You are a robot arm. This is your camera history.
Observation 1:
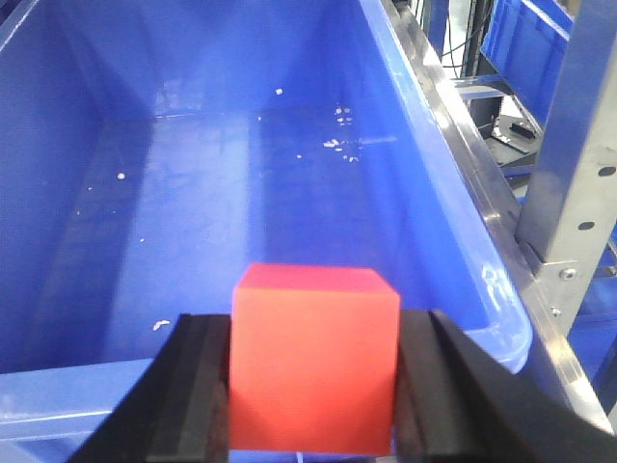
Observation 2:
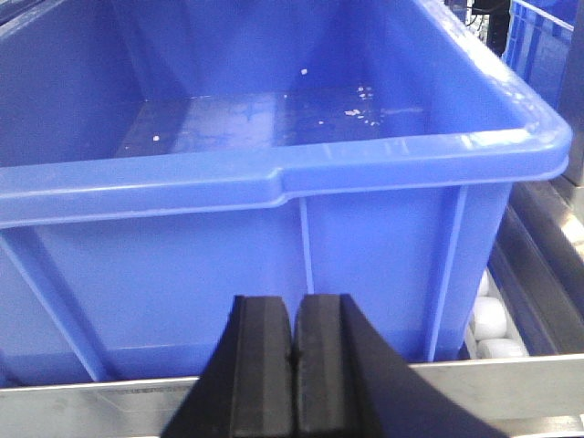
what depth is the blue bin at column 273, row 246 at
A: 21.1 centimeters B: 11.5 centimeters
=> A
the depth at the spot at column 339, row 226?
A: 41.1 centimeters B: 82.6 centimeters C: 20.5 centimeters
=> C
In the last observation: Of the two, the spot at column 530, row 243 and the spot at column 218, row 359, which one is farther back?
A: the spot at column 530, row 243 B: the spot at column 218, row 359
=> A
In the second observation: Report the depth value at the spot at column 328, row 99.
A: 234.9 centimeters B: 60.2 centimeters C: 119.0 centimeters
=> B
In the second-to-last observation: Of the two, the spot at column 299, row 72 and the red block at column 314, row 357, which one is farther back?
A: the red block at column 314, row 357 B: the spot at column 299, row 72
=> B
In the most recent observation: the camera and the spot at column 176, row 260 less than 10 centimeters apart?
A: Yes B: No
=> B
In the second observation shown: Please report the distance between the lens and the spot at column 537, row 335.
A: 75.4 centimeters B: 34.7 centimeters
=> B
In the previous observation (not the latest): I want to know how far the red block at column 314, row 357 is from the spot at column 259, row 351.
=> 1.1 centimeters
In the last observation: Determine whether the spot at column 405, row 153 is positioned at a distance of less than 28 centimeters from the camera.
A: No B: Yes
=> B
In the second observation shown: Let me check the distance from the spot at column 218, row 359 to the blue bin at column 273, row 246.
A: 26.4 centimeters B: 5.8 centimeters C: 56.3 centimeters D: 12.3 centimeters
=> D
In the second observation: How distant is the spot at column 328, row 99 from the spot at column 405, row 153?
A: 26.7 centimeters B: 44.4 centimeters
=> B
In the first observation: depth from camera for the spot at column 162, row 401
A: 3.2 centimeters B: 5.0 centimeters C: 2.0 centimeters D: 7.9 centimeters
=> D
